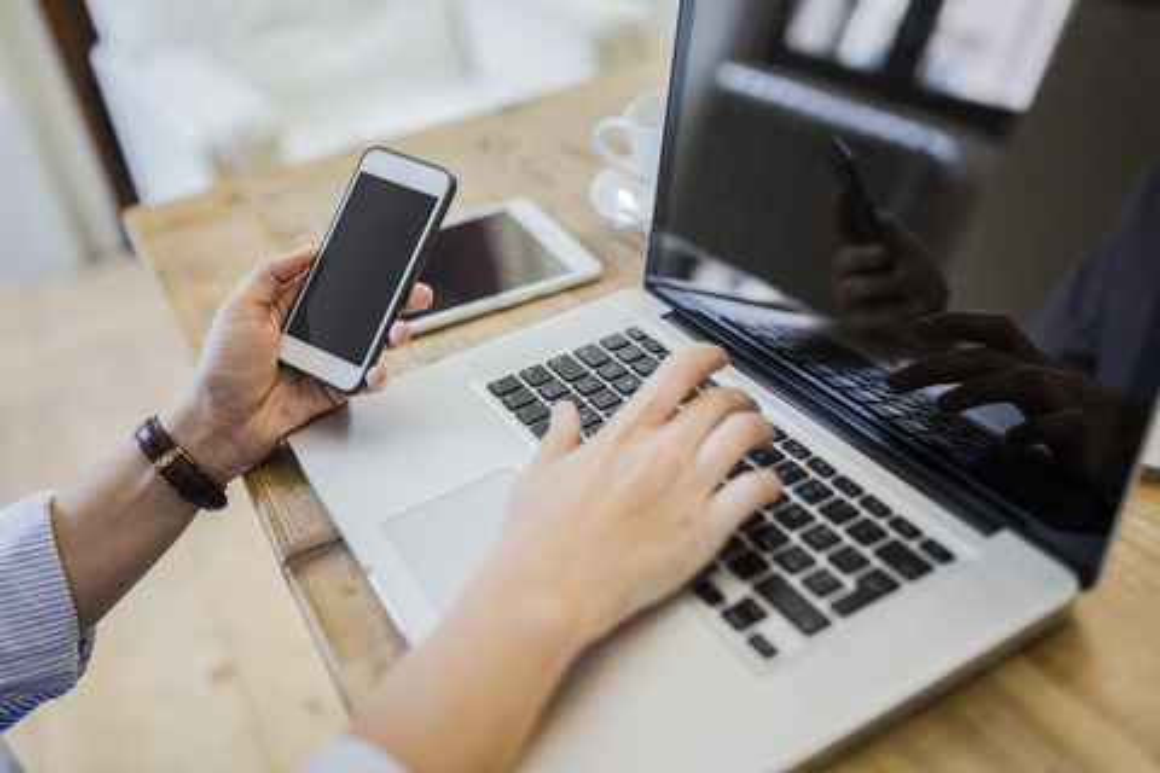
How long is the keyboard key at [791, 605] please? Give it in centimetres. No need to be exact.
3 cm
How long is the smartphone at [366, 266] please? Give it in centimetres. No need to be exact.
14 cm
Of the white cup and the laptop keyboard, which has the smaller depth?
the laptop keyboard
I'm curious how wide the smartphone at [366, 266] is. Give it in centimetres. No need to be exact.
6 cm
Please compare the smartphone at [366, 266] and the keyboard key at [791, 605] and say which is nearer to the camera.
the keyboard key
